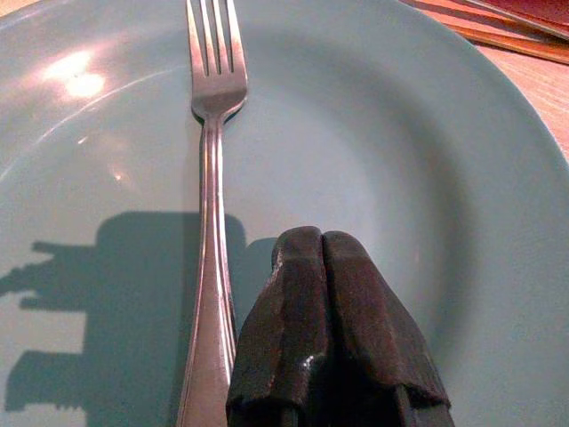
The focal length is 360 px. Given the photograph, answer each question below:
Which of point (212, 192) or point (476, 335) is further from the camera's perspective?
point (212, 192)

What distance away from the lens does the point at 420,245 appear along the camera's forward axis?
4.55 inches

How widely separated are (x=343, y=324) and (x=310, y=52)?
11.4cm

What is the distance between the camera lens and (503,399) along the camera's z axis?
86mm

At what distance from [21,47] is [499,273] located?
17.7cm

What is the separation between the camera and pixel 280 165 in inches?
5.25

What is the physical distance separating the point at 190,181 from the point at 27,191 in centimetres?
5.8

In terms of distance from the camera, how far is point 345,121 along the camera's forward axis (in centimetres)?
13.7

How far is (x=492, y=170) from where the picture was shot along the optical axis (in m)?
0.112

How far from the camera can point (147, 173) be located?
0.438 feet

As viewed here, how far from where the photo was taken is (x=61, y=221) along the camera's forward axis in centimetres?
12.7

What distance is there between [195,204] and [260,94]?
5.3 centimetres

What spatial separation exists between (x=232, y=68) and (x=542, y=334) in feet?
0.437

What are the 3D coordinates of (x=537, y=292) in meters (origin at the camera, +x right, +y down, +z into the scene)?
(0.066, 0.021, 0.095)

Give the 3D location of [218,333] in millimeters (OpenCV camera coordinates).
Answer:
(-20, 34, 103)

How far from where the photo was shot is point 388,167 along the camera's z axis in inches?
5.04

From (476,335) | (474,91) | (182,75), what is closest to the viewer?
(476,335)

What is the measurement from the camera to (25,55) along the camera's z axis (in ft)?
0.433

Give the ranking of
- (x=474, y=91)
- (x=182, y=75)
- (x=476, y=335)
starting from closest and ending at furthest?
(x=476, y=335)
(x=474, y=91)
(x=182, y=75)

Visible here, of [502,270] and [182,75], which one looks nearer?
[502,270]

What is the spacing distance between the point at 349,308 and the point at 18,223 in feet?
0.395

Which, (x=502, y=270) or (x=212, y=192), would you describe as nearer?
(x=502, y=270)

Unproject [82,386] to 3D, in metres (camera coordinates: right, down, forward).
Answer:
(-0.059, 0.050, 0.104)
